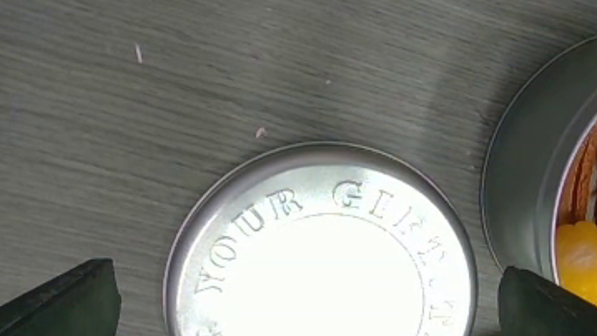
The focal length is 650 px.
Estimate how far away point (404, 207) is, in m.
0.27
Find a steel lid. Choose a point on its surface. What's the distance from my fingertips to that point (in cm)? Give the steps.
Where the fingertips would meet: at (306, 276), depth ≈ 14.9 cm
Steel lid: at (321, 273), depth ≈ 26.7 cm
Ahead = object depth - fingertip depth = 26.7 - 14.9 = 11.8 cm
Right of the fingertips ≈ 0.5 cm
Down from the fingertips ≈ 1.2 cm
Distance = sqrt(ahead^2 + right^2 + down^2) = sqrt(11.8^2 + 0.5^2 + 1.2^2) = 11.9 cm
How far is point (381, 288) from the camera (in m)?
0.27
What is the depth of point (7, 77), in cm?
24.7
